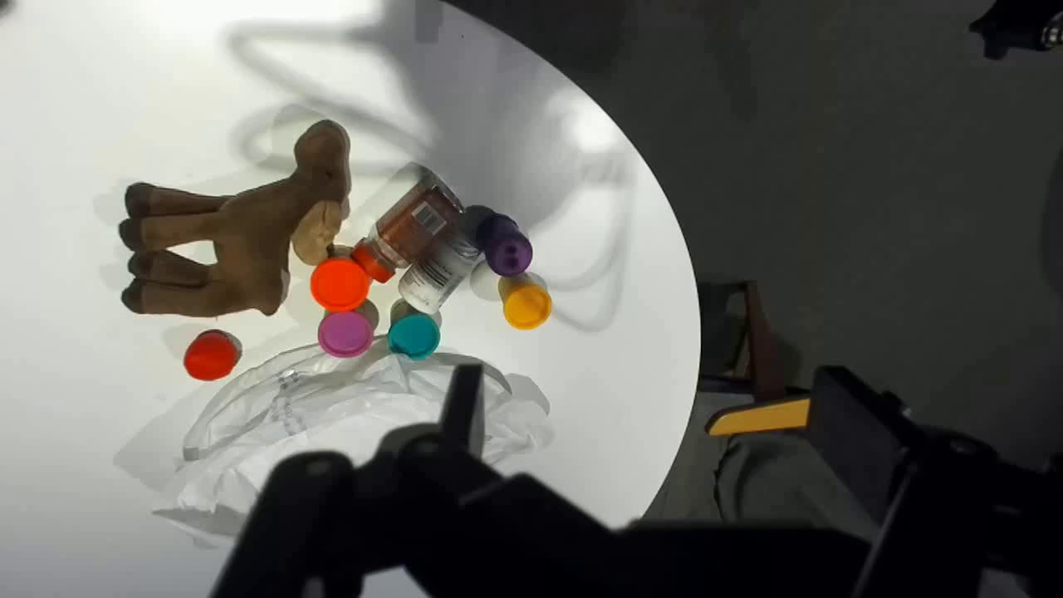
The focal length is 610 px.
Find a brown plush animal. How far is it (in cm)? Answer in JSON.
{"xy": [257, 250], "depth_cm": 51.6}
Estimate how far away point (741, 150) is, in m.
1.525
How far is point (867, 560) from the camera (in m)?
0.078
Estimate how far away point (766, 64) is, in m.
1.433
